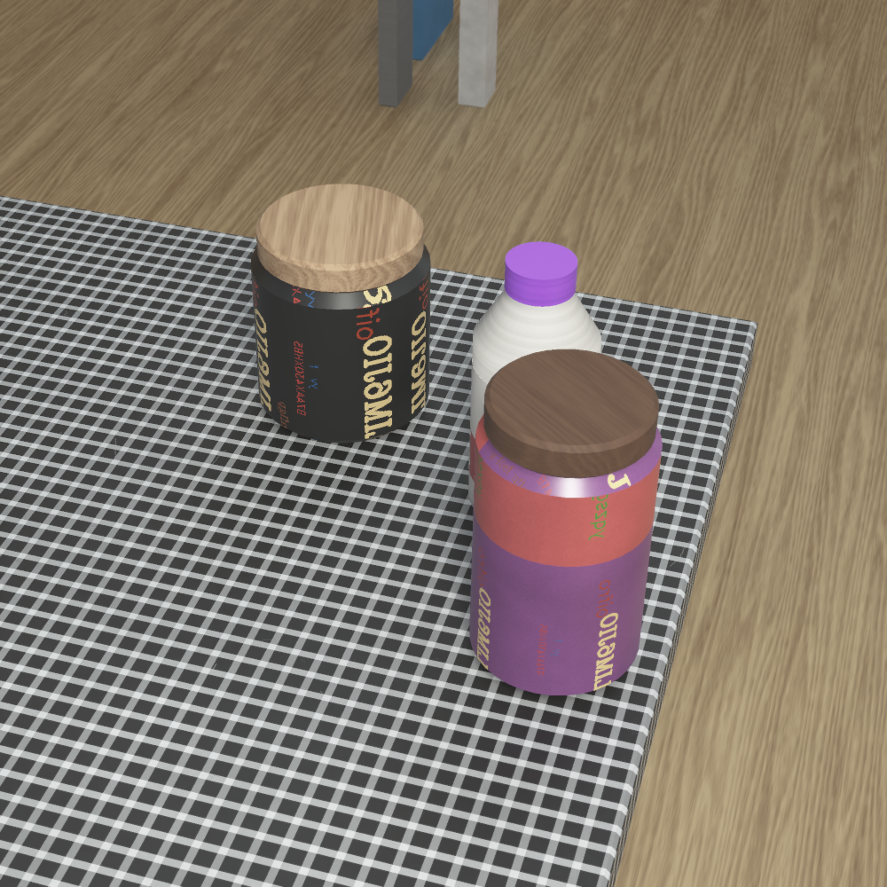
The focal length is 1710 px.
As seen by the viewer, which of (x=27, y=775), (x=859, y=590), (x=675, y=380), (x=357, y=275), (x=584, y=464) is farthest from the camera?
(x=859, y=590)

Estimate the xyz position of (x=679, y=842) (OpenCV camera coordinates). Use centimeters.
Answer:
(22.8, 38.5, 164.7)

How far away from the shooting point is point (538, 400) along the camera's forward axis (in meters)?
0.624

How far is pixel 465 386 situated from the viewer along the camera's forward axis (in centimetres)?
84.9

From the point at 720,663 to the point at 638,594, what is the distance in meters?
1.212

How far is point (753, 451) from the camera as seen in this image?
7.015ft

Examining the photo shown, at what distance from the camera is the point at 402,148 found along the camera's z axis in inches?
108.68

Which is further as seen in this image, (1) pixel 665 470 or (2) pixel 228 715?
(1) pixel 665 470

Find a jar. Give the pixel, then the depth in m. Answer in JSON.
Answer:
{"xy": [562, 520], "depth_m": 0.618}

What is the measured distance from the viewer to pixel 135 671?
689 millimetres

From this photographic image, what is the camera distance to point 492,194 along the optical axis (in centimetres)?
264.5

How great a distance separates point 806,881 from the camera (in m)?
1.612

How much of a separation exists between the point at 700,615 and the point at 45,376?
117.7cm

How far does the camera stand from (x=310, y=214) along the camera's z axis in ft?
2.572

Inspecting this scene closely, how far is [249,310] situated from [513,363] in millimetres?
291

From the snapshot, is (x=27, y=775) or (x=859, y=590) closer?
(x=27, y=775)

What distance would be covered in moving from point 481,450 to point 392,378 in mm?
166

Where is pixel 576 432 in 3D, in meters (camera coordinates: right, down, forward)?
(0.047, -0.004, 0.609)
